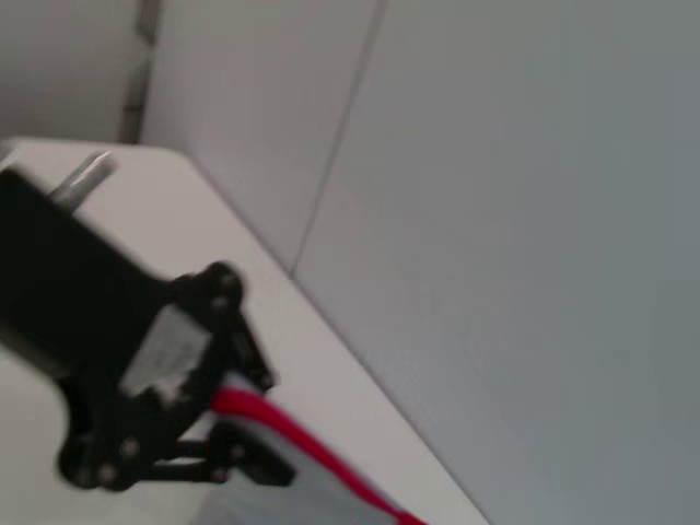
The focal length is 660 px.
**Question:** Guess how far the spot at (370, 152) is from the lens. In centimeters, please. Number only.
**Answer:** 53.9

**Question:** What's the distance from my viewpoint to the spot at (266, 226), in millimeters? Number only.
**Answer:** 675

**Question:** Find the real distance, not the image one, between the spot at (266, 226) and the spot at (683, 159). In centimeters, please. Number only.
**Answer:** 42.0

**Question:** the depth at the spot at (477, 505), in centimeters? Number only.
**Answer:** 47.7

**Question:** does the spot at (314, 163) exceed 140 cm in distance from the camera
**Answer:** no

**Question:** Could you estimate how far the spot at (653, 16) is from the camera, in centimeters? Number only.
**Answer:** 35.4

